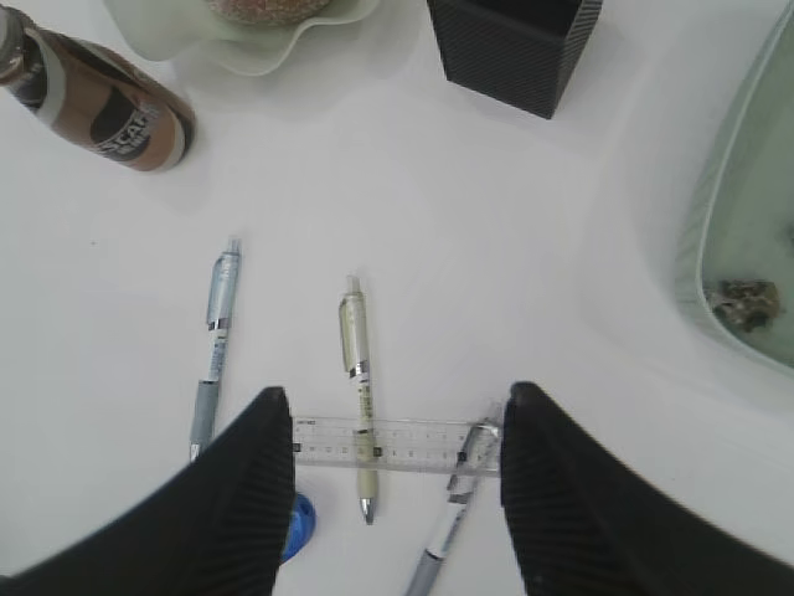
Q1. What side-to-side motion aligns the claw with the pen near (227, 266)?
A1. left 0.103 m

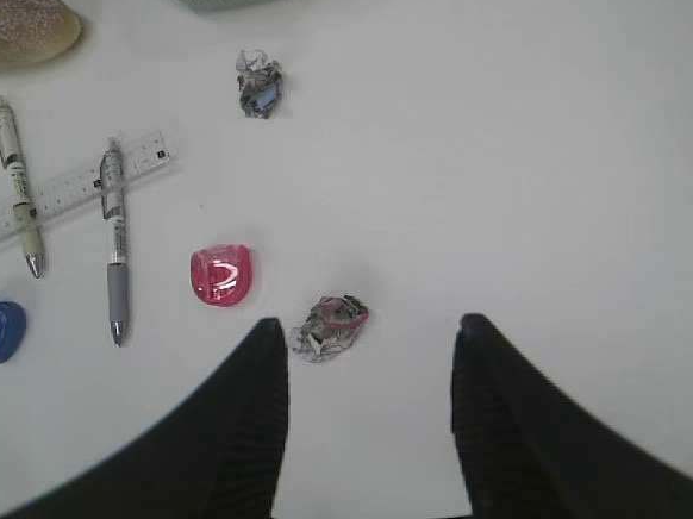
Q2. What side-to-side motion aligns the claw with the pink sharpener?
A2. left 0.090 m

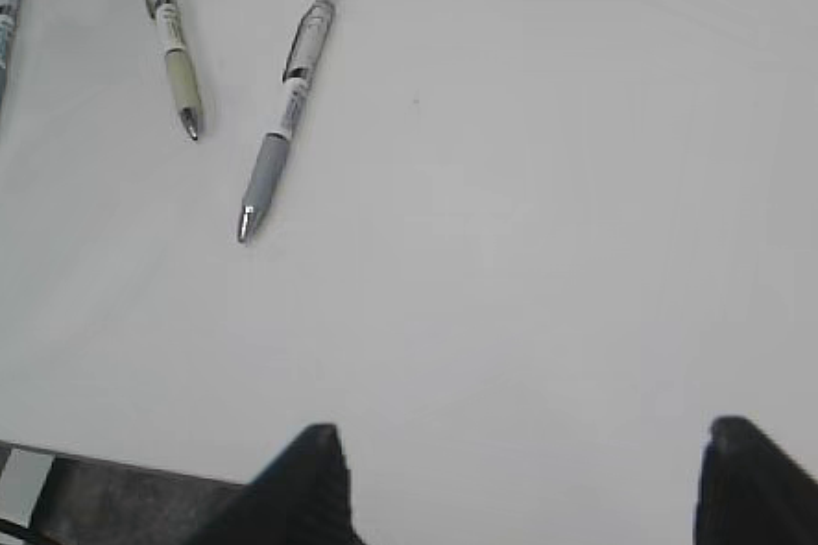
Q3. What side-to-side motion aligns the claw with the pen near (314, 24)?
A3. left 0.096 m

